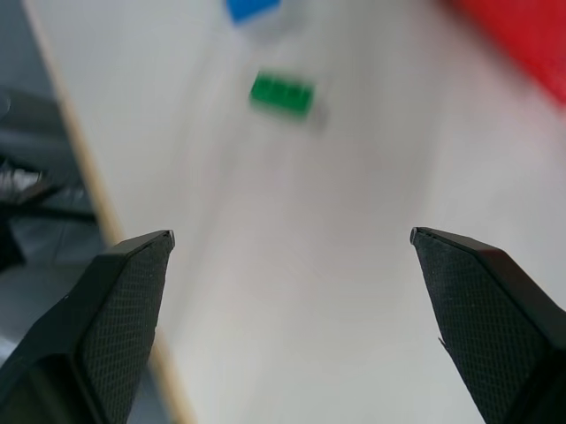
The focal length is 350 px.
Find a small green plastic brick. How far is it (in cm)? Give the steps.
Position in the image: (281, 93)
Endpoints: (254, 83), (312, 103)
Size in the image = √((312 − 254)² + (103 − 83)²) = 61 px
Real size ≈ 3.4 cm
Distance = focal length × real size ÷ size in the image = 350 × 3.4 ÷ 61 = 19.5 cm
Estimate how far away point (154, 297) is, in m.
0.088
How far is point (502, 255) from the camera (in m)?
0.075
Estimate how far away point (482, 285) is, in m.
0.071
